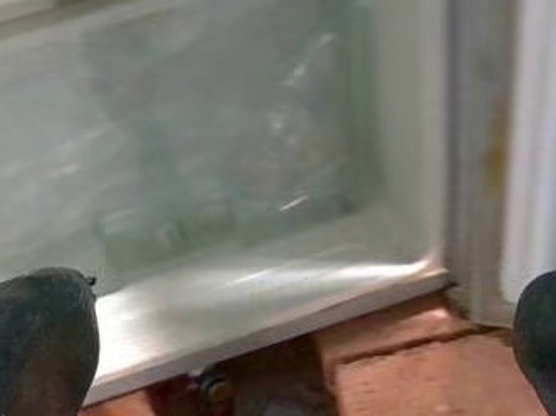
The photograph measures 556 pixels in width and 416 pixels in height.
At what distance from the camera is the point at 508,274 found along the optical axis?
403mm

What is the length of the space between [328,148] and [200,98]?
0.116 m

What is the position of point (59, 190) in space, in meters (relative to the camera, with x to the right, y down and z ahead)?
(-0.163, -0.013, 0.516)

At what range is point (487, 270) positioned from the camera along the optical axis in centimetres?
47.0

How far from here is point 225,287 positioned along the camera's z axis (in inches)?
21.97

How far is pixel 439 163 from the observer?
480 mm

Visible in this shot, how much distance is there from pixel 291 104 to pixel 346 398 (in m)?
0.228

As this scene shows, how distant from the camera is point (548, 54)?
303 mm

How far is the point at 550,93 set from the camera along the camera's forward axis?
311 mm

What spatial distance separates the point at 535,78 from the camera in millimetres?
318

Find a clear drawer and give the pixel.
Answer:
[150,148]

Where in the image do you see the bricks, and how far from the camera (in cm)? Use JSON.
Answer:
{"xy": [437, 411], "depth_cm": 50.0}

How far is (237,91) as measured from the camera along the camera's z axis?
0.509m

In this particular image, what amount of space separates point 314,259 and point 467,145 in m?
0.177

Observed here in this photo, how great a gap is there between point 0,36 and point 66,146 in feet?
0.294

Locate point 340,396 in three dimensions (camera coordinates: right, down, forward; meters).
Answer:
(0.049, 0.149, 0.536)
